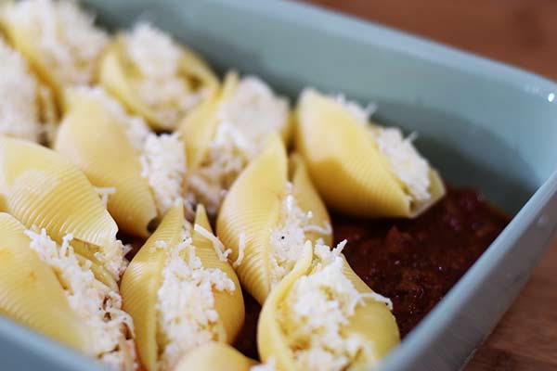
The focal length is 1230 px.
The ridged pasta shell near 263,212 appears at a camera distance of 16.5 in.
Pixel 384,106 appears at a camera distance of 19.1 in.
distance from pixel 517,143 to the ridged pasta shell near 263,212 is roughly 4.0 in
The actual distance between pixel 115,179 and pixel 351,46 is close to 4.4 in.
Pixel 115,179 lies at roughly 17.1 in from the camera.
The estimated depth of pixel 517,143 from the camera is 17.8 in.
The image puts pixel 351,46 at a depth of 19.0 in.
